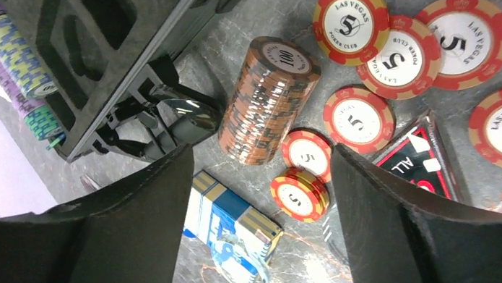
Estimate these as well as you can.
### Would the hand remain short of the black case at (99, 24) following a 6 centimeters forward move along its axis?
Yes.

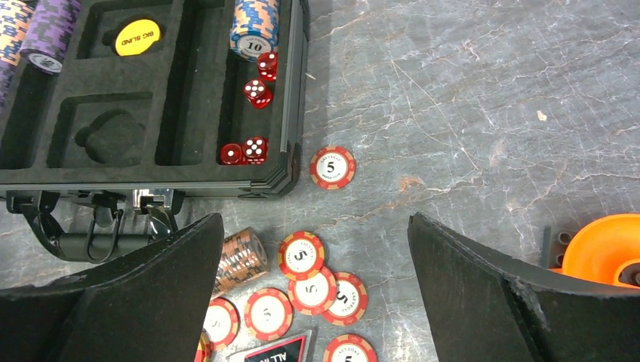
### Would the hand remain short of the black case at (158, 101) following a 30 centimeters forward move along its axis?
No.

